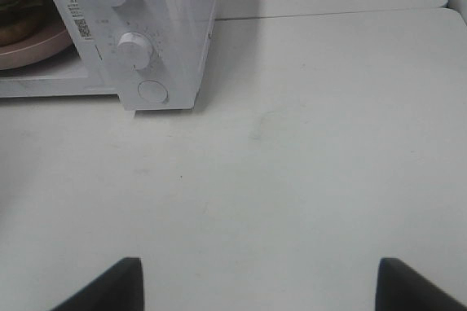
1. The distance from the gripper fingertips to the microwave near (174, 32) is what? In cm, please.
approx 39cm
